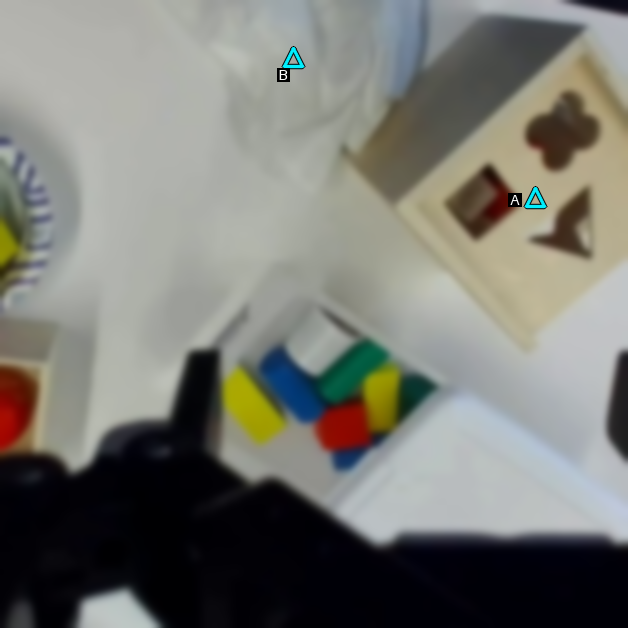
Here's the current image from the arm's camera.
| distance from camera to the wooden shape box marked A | 44 cm |
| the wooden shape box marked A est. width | 15 cm |
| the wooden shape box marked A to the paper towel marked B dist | 19 cm |
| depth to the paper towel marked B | 49 cm |
